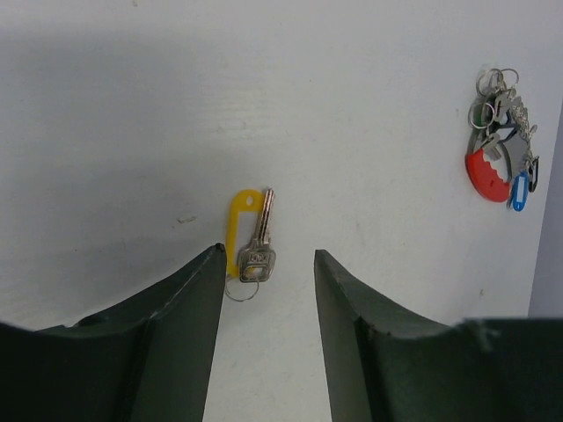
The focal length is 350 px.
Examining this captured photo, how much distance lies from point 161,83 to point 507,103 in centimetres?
32.1

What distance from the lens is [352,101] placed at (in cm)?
21.8

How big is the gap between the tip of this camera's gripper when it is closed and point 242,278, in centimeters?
4.8

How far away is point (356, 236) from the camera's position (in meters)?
0.25

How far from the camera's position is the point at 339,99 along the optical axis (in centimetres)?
21.1

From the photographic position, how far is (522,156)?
15.21 inches

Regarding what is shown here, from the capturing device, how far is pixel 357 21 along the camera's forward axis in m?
0.21

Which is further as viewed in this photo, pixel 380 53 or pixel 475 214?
pixel 475 214

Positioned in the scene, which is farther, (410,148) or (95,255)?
(410,148)

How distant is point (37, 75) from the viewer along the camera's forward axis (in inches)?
4.79

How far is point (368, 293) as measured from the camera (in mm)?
94

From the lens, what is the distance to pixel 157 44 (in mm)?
143

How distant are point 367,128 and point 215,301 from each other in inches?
6.26

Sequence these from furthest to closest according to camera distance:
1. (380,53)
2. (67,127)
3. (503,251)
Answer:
(503,251) → (380,53) → (67,127)

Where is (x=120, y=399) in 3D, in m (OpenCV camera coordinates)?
(-0.028, 0.033, 0.061)

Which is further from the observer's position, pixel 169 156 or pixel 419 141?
pixel 419 141

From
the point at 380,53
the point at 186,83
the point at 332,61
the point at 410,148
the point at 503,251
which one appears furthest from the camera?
the point at 503,251

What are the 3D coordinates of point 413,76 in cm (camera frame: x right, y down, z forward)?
(9.7, -10.0, 25.0)

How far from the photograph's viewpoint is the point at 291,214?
20.6 centimetres

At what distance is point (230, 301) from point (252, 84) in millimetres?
115

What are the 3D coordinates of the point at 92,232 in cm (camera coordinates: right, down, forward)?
(-7.8, 0.7, 14.3)

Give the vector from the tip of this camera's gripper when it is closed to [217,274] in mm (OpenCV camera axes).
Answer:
(-18, 6, -18)

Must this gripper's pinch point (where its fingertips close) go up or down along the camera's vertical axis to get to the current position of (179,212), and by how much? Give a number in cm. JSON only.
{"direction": "up", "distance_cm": 1.8}

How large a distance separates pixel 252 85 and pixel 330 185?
0.08 meters

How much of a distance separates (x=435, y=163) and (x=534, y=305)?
1.464ft

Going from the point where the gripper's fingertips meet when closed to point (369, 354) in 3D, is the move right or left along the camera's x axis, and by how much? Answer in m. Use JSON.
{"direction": "right", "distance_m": 0.019}

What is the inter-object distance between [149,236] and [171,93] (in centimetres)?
6.4
